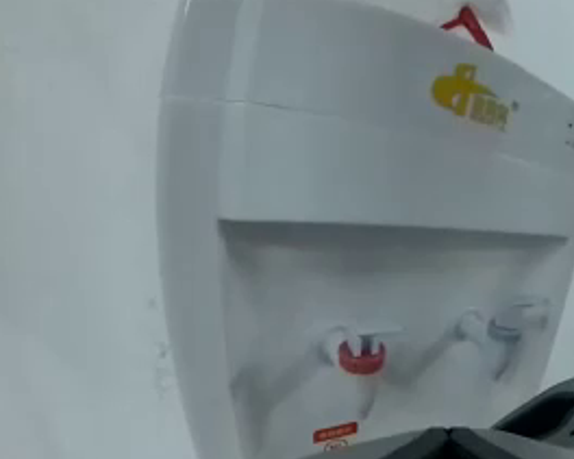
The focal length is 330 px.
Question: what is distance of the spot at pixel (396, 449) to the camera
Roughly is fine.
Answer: Looks like 3 inches.

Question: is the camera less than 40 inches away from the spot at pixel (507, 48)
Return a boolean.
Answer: True

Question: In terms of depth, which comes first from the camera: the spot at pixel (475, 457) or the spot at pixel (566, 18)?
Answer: The spot at pixel (475, 457) is closer to the camera.

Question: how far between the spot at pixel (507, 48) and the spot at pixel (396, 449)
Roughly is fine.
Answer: Looks like 25 inches.

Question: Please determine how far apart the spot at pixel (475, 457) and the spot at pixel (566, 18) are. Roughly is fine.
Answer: I get 31 inches.

